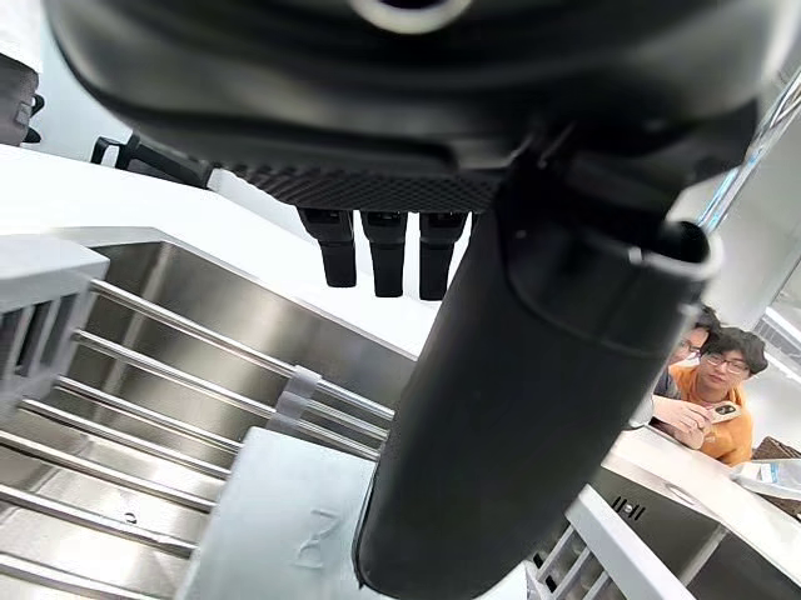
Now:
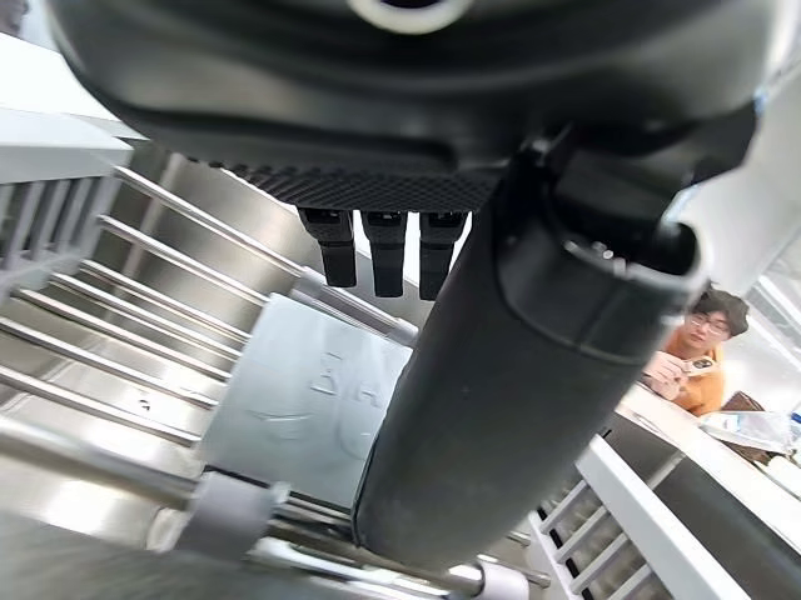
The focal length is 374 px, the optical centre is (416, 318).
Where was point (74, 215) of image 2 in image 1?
[46, 334]
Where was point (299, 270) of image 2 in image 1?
[291, 370]
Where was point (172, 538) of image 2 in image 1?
out of view
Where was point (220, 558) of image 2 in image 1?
out of view
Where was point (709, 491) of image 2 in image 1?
[757, 572]
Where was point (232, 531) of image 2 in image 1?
out of view
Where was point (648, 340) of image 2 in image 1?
on the gripper
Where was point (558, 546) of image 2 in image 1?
out of view
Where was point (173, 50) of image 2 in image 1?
on the gripper
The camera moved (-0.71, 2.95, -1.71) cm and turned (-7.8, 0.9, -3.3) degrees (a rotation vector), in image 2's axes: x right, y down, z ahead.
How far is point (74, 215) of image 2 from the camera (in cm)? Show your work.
Same point in image 1: (46, 334)
Lens distortion: small
Without the rotation = (46, 334) rotated by (7.8, -0.9, 3.3) degrees = (33, 261)
Parallax in y = 261 − 215 = 46 px
Pixels from centre = 261 − 318 = -57 px
Depth = (focal length × move down − pixels from centre × move ahead) / parallax = (374 × 2.95 − (-57) × (-1.71)) / 46 = (1103.3 − 97.47) / 46 = 1005.83 / 46 = 21.9 cm
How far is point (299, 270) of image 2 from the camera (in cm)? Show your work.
Same point in image 1: (291, 370)
Lens distortion: small
Without the rotation = (291, 370) rotated by (7.8, -0.9, 3.3) degrees = (284, 312)
Parallax in y = 312 − 270 = 42 px
Pixels from centre = 312 − 318 = -6 px
Depth = (focal length × move down − pixels from centre × move ahead) / parallax = (374 × 2.95 − (-6) × (-1.71)) / 42 = (1103.3 − 10.26) / 42 = 1093.04 / 42 = 26.0 cm
